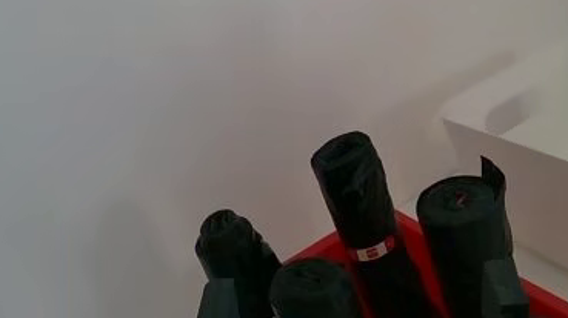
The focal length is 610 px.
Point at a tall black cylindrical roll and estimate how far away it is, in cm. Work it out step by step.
Location: (348, 168)
Edges: (346, 247), (397, 227)
Apparent size = sqrt((397 - 346)**2 + (247 - 227)**2) = 55 px
Physical size ~ 3.7 cm
Depth = focal length * physical size / apparent size = 610 * 3.7 / 55 = 41.0 cm
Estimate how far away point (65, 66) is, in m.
0.45
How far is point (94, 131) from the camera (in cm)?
46.8
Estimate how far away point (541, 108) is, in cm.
59.8
